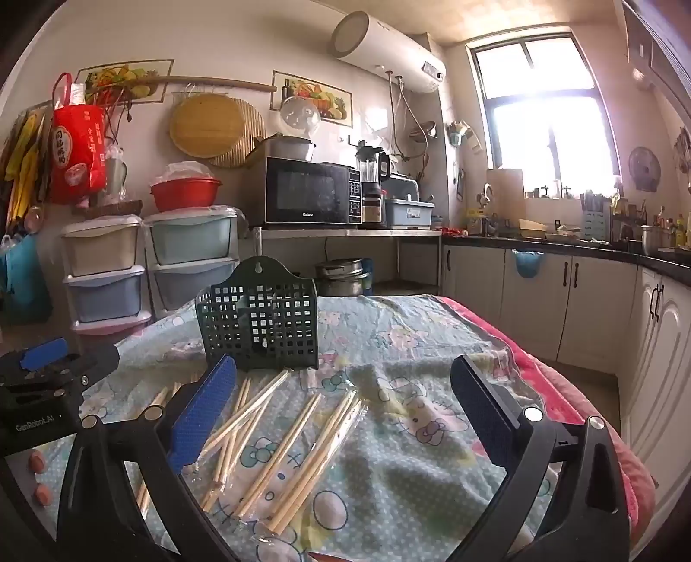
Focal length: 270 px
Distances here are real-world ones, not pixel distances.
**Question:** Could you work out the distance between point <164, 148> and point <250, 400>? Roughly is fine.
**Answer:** 121 cm

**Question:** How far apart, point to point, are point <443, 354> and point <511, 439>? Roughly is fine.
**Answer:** 37 cm

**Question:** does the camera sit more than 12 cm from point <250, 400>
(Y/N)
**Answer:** Y

